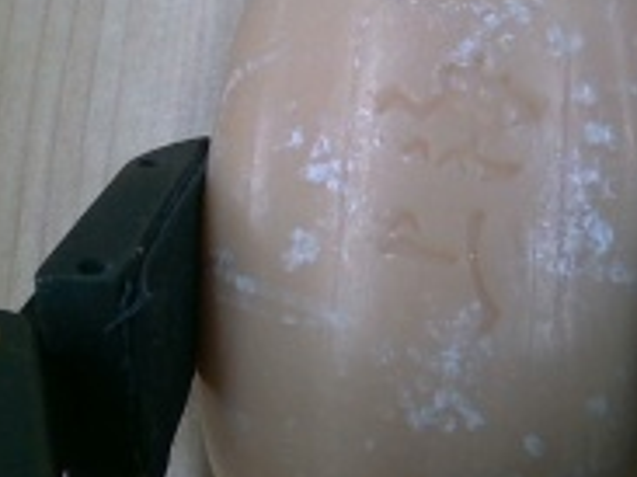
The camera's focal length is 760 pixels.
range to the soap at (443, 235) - 7.3cm.
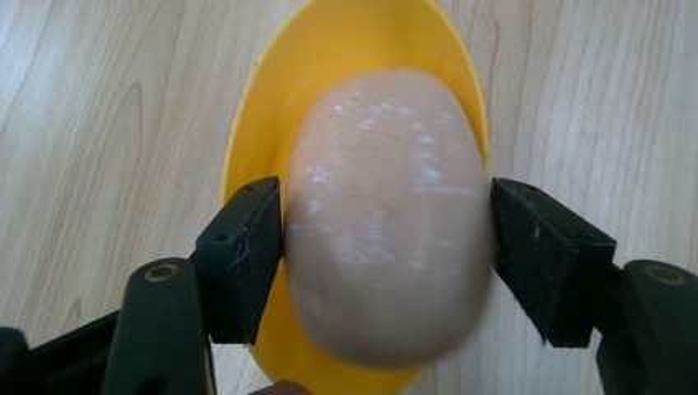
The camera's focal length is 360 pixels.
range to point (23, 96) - 16.1cm.
